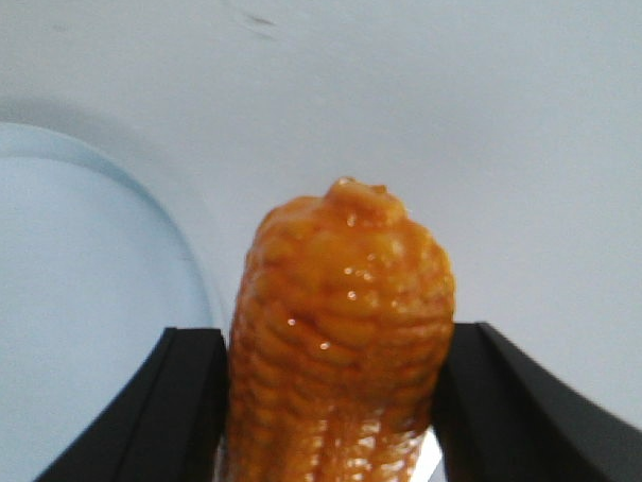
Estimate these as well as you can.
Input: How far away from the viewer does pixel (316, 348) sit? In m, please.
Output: around 0.090 metres
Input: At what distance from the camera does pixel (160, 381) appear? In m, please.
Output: around 0.092 metres
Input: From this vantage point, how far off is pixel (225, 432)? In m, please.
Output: around 0.107 metres
